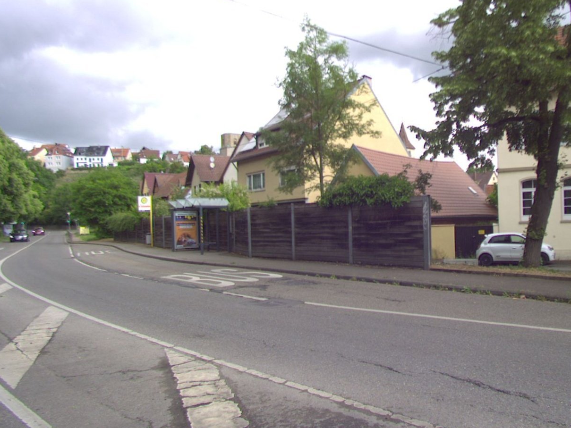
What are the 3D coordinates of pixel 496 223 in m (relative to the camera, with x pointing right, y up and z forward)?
(13.63, -0.59, 29.12)

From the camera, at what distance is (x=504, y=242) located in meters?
21.3

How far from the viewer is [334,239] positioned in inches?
625

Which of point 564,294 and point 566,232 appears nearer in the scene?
point 564,294

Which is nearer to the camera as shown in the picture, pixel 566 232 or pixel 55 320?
pixel 55 320

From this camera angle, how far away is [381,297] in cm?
969

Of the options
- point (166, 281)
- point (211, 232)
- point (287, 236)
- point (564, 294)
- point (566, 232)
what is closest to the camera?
point (564, 294)

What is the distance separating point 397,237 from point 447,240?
12811 mm

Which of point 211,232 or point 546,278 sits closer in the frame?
point 546,278

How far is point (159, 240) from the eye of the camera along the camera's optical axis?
105 feet

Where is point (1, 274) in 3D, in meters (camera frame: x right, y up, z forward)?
(-10.16, -2.15, 18.46)

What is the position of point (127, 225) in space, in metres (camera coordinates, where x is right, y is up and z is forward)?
(-13.47, -1.02, 42.85)

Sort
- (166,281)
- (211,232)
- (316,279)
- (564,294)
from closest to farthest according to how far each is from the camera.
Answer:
(564,294), (316,279), (166,281), (211,232)

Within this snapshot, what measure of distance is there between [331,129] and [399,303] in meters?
8.33

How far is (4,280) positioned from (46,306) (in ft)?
23.4

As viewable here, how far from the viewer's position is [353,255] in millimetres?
15086

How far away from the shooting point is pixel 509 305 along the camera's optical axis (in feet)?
26.4

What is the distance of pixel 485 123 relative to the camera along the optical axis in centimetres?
1580

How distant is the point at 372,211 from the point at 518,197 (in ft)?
42.0

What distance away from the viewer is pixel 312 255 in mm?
16772

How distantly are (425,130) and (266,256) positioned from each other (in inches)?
315

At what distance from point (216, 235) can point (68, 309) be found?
15399 millimetres

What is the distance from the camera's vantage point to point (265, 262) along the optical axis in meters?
18.2
